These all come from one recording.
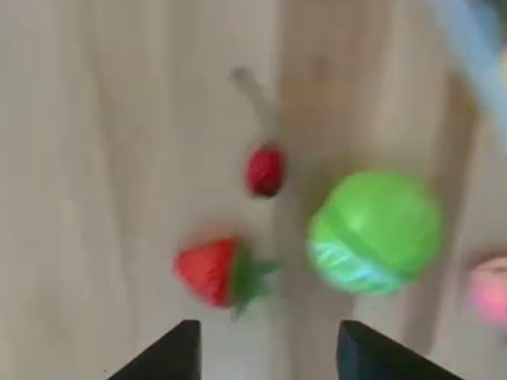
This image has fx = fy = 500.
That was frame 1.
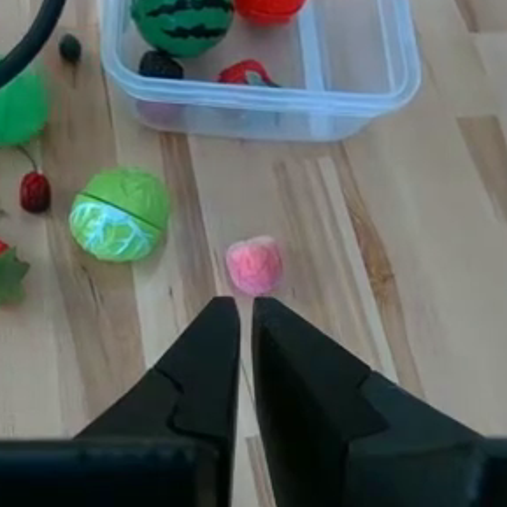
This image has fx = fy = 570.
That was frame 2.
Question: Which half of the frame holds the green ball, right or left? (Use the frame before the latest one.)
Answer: right

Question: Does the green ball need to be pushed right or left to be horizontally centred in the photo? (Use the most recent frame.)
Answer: right

